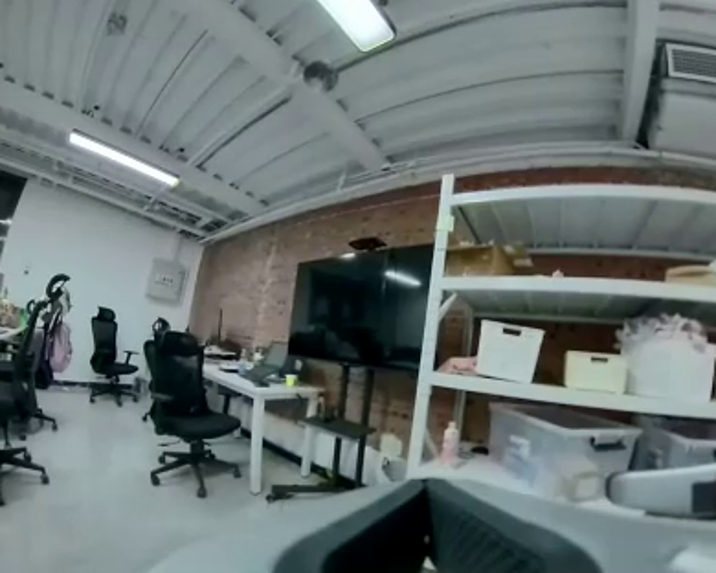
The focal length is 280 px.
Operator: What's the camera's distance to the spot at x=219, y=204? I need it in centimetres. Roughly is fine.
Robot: 375 cm.
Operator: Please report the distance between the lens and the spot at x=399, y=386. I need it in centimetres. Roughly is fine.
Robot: 178 cm.
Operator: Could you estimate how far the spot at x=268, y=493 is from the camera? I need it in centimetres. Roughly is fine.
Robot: 152 cm.
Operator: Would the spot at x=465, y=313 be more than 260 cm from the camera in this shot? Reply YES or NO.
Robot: NO.
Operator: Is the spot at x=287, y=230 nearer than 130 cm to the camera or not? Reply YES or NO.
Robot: NO.
